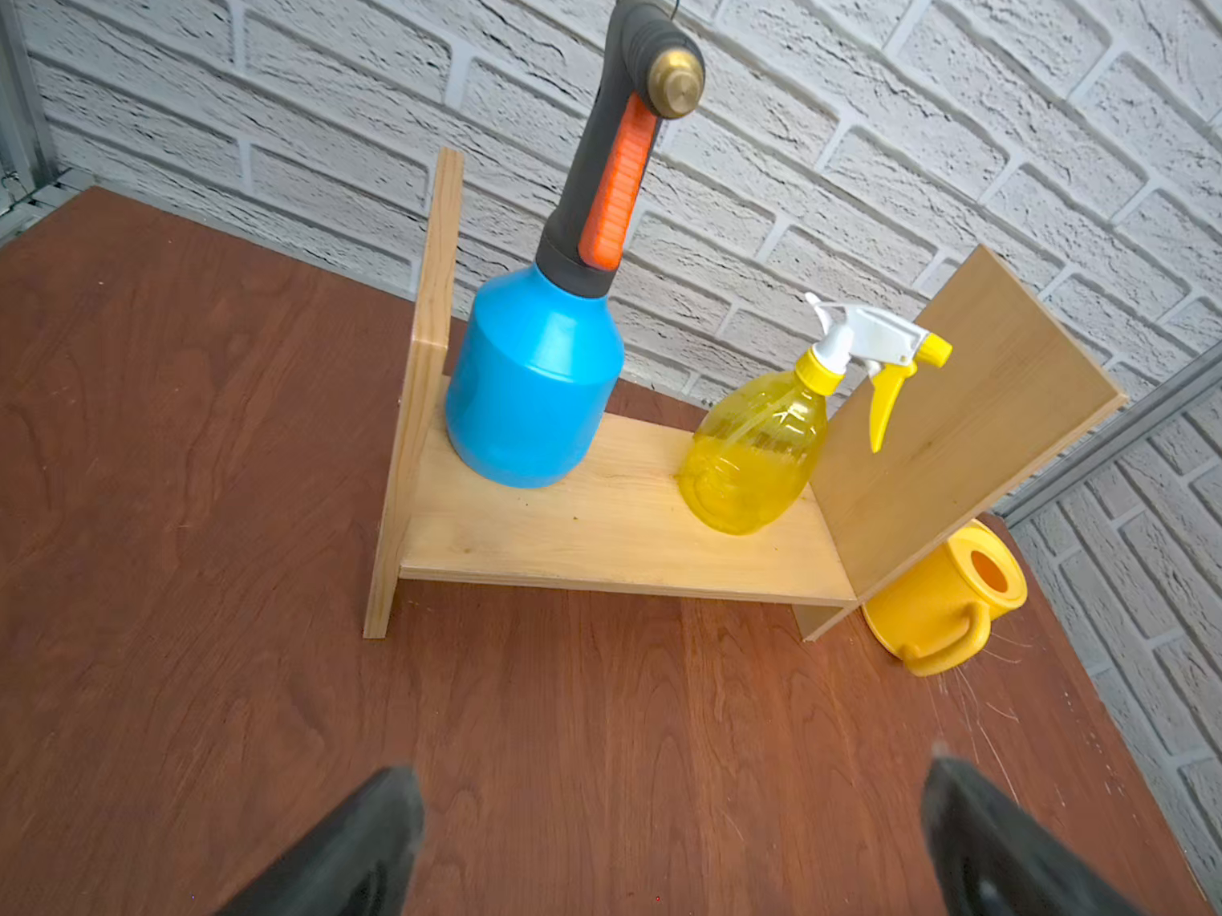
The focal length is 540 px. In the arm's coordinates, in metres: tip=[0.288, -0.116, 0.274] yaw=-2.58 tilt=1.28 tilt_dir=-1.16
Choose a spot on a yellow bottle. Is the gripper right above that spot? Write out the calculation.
Yellow bottle: at (755, 449)
Where the gripper would land: below the image
Error right in the image ≈ 0.115 m
Error up in the image ≈ 0.242 m
Image right, in the arm's axes = (cos(yaw), sin(yaw)) = (cos(-2.58), sin(-2.58)) = (-0.846, -0.533)
Image up, in the arm's axes = (-sin(yaw), cos(yaw)) = (0.533, -0.846)
Move = error right · image right + error up · image up = 0.115 · (-0.846, -0.533) + 0.242 · (0.533, -0.846) = (0.032, -0.266) m
New position = tip + move = (0.288, -0.116) + (0.032, -0.266) = (0.320, -0.382) m
Distance to move = √(0.032² + (-0.266)²) = 0.268 m
Lined up (within 0.02 m)? 0.268 ≥ 0.02, so no
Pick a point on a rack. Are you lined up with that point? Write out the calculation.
Rack: at (985, 419)
Where the gripper would land: below the image
Error right in the image ≈ 0.249 m
Error up in the image ≈ 0.255 m
Image right, in the arm's axes = (cos(yaw), sin(yaw)) = (cos(-2.58), sin(-2.58)) = (-0.846, -0.533)
Image up, in the arm's axes = (-sin(yaw), cos(yaw)) = (0.533, -0.846)
Move = error right · image right + error up · image up = 0.249 · (-0.846, -0.533) + 0.255 · (0.533, -0.846) = (-0.075, -0.348) m
New position = tip + move = (0.288, -0.116) + (-0.075, -0.348) = (0.213, -0.464) m
Distance to move = √((-0.075)² + (-0.348)²) = 0.356 m
Lined up (within 0.02 m)? 0.356 ≥ 0.02, so no
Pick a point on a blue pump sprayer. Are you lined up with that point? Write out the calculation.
Blue pump sprayer: at (541, 362)
Where the gripper would land: below the image
Error right in the image ≈ -0.037 m
Error up in the image ≈ 0.210 m
Image right, in the arm's axes = (cos(yaw), sin(yaw)) = (cos(-2.58), sin(-2.58)) = (-0.846, -0.533)
Image up, in the arm's axes = (-sin(yaw), cos(yaw)) = (0.533, -0.846)
Move = error right · image right + error up · image up = -0.037 · (-0.846, -0.533) + 0.210 · (0.533, -0.846) = (0.143, -0.158) m
New position = tip + move = (0.288, -0.116) + (0.143, -0.158) = (0.431, -0.274) m
Distance to move = √(0.143² + (-0.158)²) = 0.213 m
Lined up (within 0.02 m)? 0.213 ≥ 0.02, so no
